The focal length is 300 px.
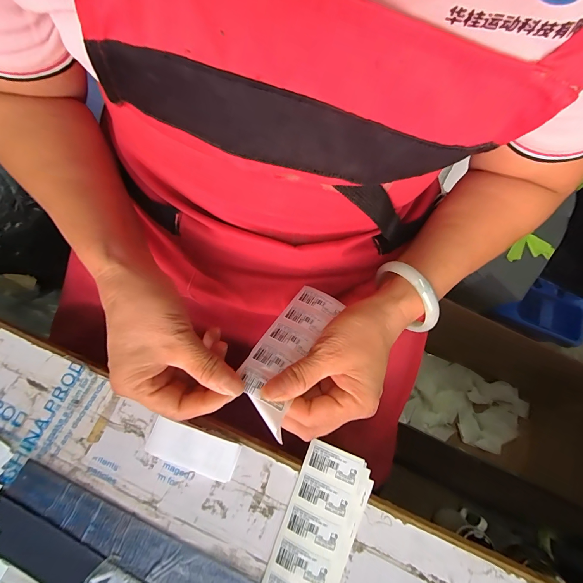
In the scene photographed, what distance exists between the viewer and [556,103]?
0.171m

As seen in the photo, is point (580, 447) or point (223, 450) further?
point (580, 447)

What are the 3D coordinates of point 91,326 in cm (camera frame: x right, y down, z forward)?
(-22.7, 4.0, 34.4)

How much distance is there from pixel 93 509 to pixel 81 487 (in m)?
0.022

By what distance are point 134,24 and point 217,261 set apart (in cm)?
17.2

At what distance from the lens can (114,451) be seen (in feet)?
0.910

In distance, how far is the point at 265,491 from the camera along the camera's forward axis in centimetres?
27.0

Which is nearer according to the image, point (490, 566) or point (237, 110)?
point (237, 110)

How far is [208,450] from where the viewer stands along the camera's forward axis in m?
0.260

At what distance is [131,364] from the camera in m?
0.208

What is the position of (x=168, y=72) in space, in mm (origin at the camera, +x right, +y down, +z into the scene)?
(-64, -114, 158)

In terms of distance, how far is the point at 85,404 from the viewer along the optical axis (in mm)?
287

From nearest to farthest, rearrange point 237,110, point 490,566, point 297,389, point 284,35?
point 284,35, point 237,110, point 297,389, point 490,566

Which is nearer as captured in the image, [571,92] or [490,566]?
[571,92]

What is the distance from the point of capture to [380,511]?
26.6 cm

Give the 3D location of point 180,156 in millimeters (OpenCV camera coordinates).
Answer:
(-87, -107, 238)

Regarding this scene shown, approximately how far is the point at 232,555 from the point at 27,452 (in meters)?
0.206

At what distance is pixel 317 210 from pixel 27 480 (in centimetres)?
34.7

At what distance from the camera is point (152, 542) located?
0.841ft

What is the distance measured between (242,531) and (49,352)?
24.9 centimetres

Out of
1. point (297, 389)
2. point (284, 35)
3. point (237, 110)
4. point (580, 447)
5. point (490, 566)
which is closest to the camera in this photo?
point (284, 35)

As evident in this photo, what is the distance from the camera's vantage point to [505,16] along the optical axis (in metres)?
0.140

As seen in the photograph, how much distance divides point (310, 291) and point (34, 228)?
0.756 metres
